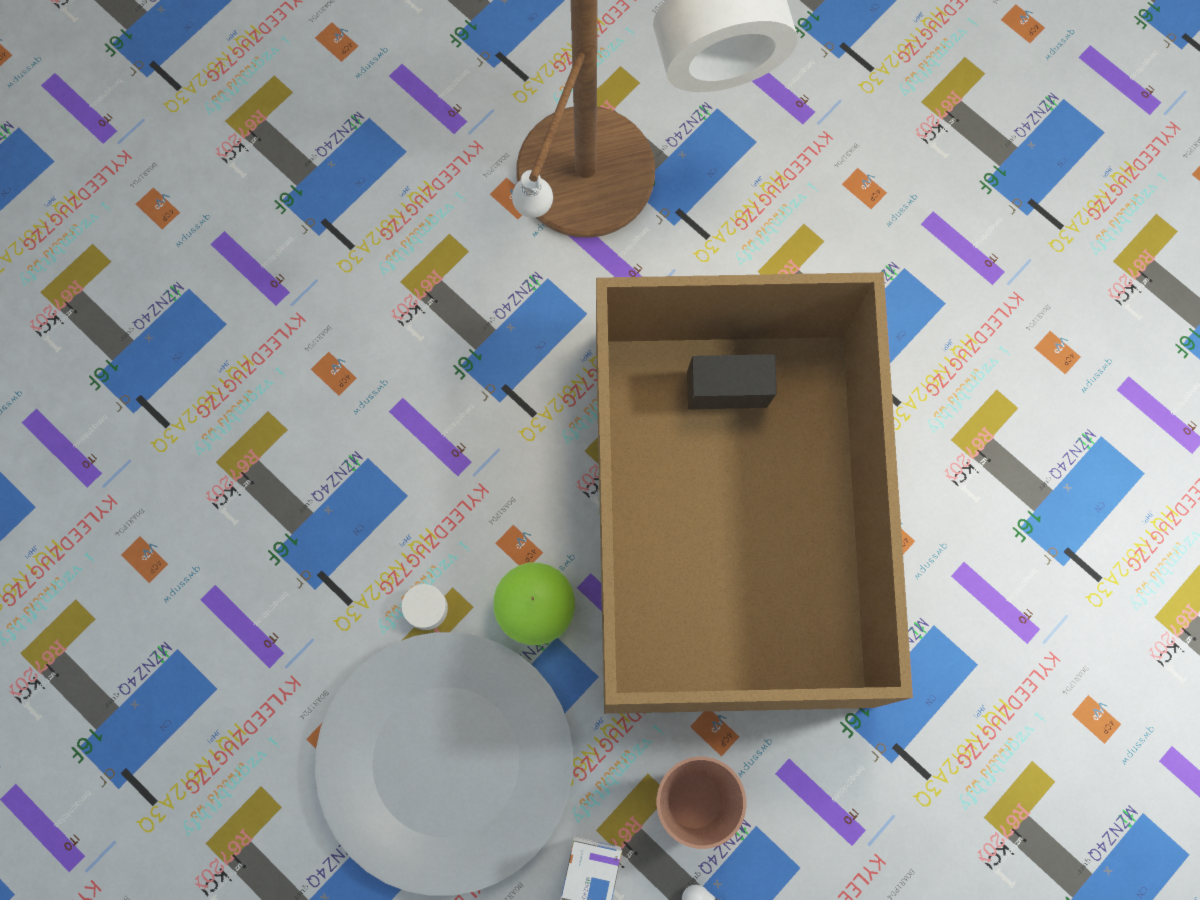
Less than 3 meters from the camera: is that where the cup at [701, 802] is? Yes
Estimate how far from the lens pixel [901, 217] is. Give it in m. Approximately 1.5 meters
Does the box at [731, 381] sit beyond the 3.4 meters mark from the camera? No
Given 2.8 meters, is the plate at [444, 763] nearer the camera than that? Yes
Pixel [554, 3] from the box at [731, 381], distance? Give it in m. Approximately 0.5 meters
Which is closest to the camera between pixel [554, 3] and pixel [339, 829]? Pixel [339, 829]
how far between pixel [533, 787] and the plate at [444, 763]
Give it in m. Approximately 0.1 meters
